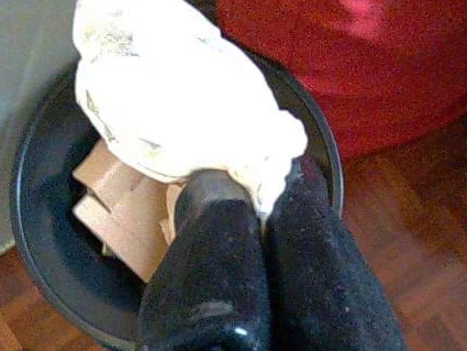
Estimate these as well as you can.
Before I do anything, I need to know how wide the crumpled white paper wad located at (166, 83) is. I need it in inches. 1.6 inches
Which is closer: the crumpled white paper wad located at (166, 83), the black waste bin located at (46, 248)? the crumpled white paper wad
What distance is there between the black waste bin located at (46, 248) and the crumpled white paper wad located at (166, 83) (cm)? 38.4 centimeters
